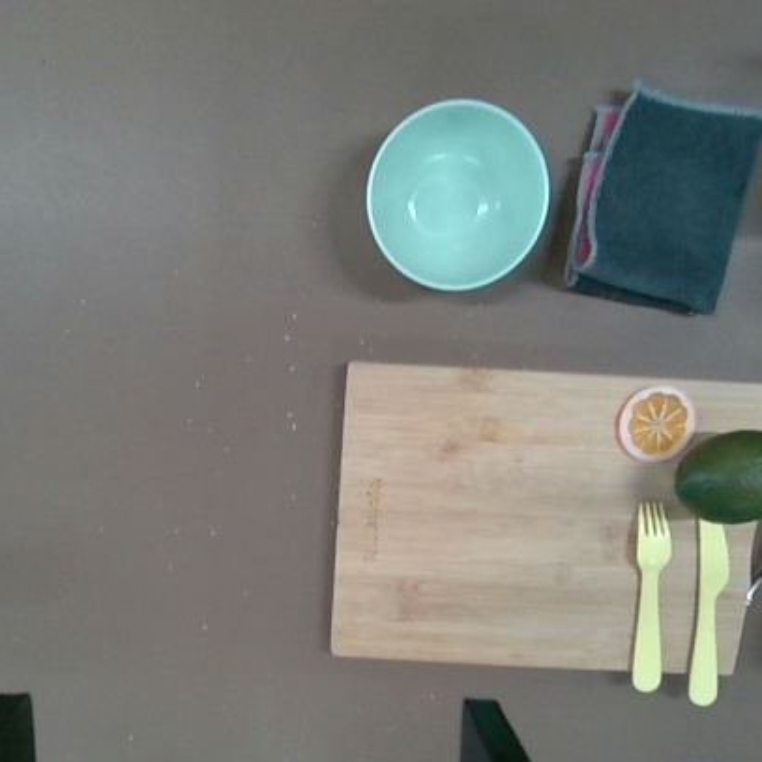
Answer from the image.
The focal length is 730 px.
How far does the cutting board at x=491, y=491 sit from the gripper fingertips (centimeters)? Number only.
42.2

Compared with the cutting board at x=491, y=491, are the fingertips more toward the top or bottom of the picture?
bottom

